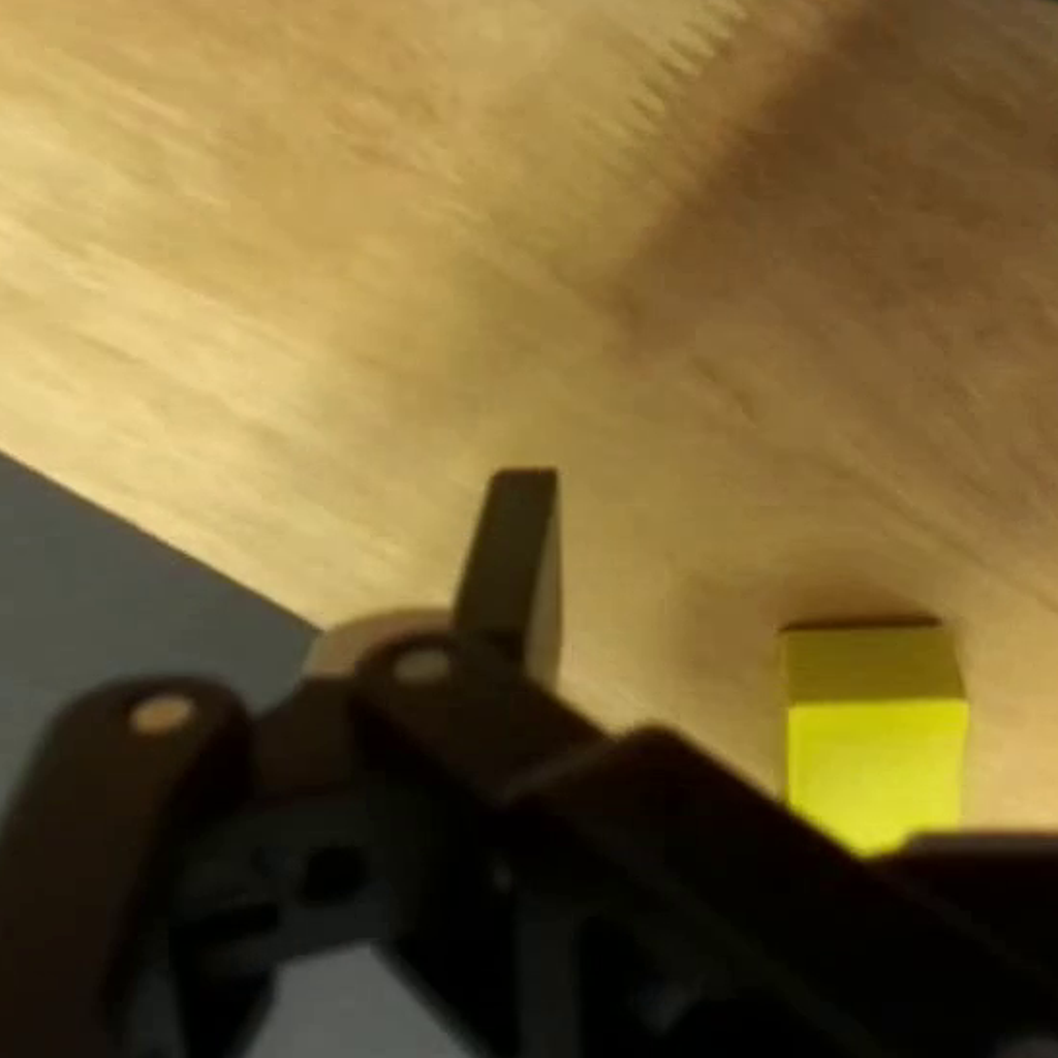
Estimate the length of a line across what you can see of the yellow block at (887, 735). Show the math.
Physical size ≈ 2.8 cm
Edge pixels: (783, 739), (967, 732)
Size in the image = sqrt((967 - 783)^2 + (739 - 732)^2) = 184 px
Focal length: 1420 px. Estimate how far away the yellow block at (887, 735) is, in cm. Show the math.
Depth = focal length * physical size / size in the image = 1420 * 2.8 / 184 = 21.6 cm
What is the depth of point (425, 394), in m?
0.210
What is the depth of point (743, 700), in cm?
24.0
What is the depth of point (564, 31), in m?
0.185
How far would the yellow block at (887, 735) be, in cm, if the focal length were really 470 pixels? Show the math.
Depth = focal length * physical size / size in the image = 470 * 2.8 / 184 = 7.2 cm
